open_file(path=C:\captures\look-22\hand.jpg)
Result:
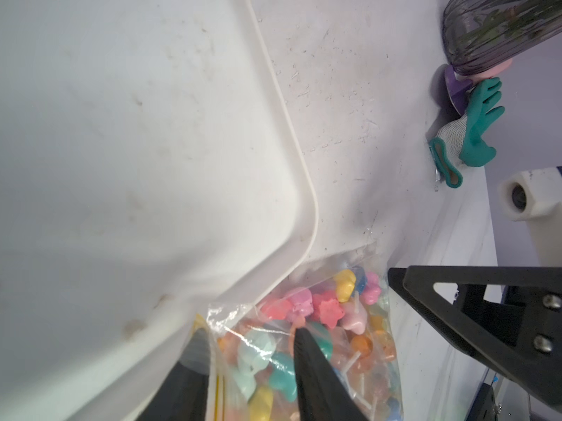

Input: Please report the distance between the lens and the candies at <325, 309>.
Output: 16 centimeters.
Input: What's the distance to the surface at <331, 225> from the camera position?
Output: 19 centimeters.
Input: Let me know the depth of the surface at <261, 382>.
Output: 13 centimeters.
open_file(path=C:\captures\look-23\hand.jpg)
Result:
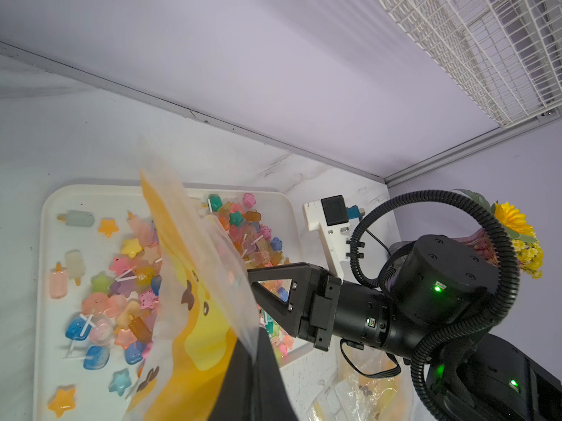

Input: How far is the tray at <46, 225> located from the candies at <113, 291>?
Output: 10 centimeters.
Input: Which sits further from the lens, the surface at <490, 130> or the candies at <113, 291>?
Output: The surface at <490, 130>.
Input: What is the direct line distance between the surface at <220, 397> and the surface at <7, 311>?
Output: 29 centimeters.
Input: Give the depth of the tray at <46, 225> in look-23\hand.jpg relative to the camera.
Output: 23 centimeters.
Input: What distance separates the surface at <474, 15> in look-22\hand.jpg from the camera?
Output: 32 centimeters.
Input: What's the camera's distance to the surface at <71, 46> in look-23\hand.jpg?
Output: 29 centimeters.
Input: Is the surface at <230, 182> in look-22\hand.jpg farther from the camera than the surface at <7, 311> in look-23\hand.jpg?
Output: No.
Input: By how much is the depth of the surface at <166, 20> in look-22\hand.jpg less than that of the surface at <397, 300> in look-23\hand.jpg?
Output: 13 centimeters.
